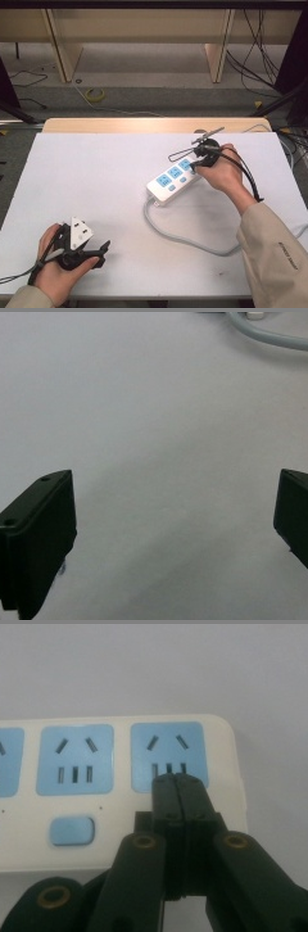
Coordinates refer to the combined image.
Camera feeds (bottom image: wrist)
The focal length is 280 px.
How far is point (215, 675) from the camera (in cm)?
17.9
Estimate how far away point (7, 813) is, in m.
0.12
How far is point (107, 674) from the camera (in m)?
0.18
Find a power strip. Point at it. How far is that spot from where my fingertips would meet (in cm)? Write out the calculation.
Where the fingertips would meet: at (171, 794), depth ≈ 11.2 cm
Power strip: at (57, 791), depth ≈ 12.3 cm
Forward = object depth - fingertip depth = 12.3 - 11.2 = 1.1 cm
Right of the fingertips ≈ -5.0 cm
Down from the fingertips ≈ -0.1 cm
Distance = sqrt(forward^2 + right^2 + down^2) = sqrt(1.1^2 + (-5.0)^2 + (-0.1)^2) = 5.1 cm
